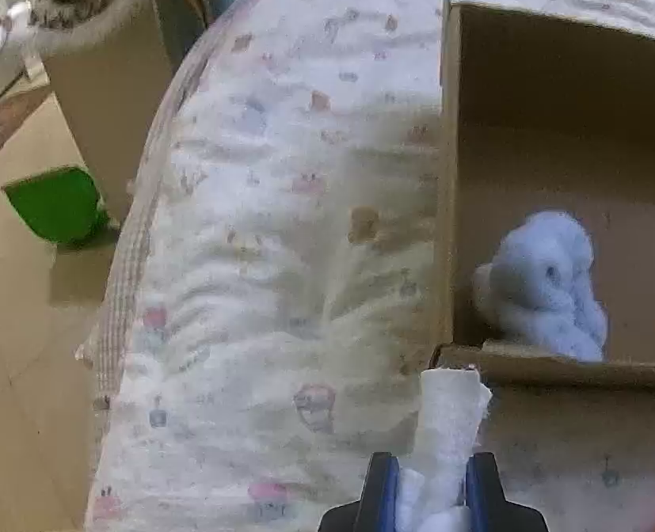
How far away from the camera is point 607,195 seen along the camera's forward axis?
279 millimetres

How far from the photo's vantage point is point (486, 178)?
29.5 centimetres

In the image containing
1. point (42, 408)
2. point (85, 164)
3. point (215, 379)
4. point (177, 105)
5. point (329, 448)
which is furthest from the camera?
point (85, 164)

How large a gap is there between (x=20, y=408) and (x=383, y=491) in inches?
40.59

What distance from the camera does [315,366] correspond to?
0.818ft

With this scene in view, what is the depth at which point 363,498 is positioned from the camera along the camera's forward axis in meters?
0.094

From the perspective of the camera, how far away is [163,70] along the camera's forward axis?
26.64 inches

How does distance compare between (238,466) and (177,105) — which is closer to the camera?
(238,466)

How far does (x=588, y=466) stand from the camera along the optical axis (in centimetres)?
20.1

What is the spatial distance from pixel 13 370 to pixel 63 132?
3.440 ft

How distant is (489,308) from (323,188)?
0.555 feet

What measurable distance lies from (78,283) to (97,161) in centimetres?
29.4

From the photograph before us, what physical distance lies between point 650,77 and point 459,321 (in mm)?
187

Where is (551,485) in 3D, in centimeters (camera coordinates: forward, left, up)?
(19.9, -10.5, -10.5)

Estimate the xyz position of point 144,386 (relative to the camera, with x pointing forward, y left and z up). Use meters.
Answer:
(0.267, 0.110, -0.066)

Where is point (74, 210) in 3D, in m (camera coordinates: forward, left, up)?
(1.014, 0.587, 0.144)

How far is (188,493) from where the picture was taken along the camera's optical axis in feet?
0.696

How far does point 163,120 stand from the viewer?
1.449 feet

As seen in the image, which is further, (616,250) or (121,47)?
(121,47)

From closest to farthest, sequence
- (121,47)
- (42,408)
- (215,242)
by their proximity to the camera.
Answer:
1. (215,242)
2. (121,47)
3. (42,408)

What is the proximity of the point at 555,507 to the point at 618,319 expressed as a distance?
12.0 centimetres

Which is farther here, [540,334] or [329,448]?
[329,448]

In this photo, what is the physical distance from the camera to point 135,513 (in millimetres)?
205
